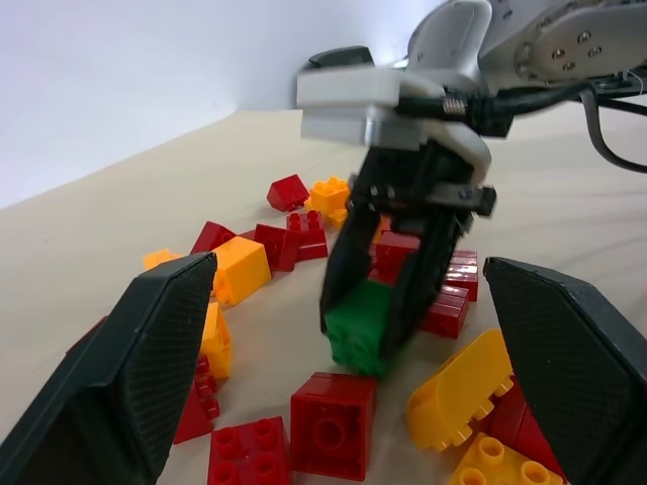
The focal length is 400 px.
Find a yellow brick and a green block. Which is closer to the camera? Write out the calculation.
Yellow brick: pixel (244, 268), depth ≈ 28.3 cm
Green block: pixel (356, 323), depth ≈ 19.9 cm
Depths: 19.9 < 28.3
Answer: green block
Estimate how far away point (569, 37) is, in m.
0.189
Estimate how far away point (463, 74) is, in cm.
19.7
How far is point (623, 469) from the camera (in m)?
0.061
